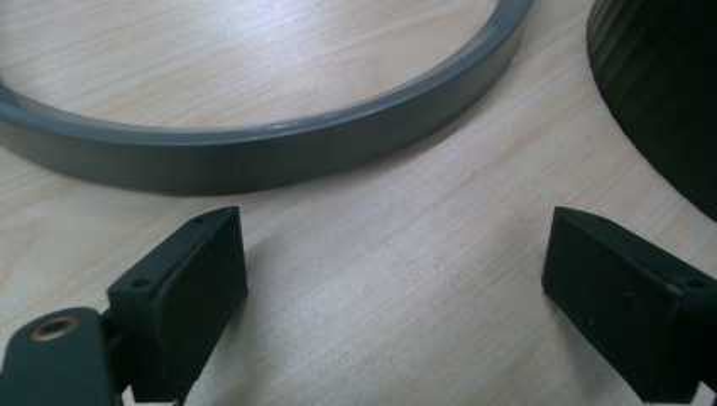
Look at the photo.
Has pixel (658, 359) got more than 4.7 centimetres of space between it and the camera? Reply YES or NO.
YES

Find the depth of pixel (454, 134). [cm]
12.7

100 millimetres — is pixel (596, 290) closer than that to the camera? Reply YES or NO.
YES

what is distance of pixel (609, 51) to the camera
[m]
0.131

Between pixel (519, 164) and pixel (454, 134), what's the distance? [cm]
2.4

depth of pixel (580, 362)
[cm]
9.2

